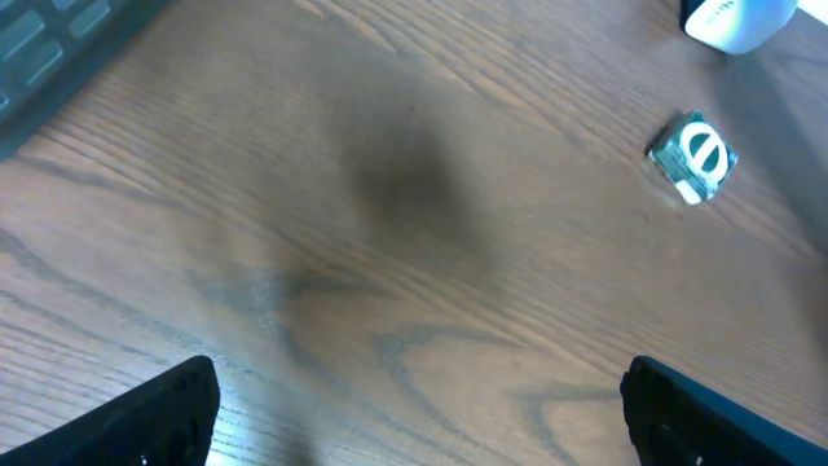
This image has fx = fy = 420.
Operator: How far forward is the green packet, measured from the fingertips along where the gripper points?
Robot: 29.3 centimetres
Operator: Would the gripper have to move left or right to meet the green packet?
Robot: right
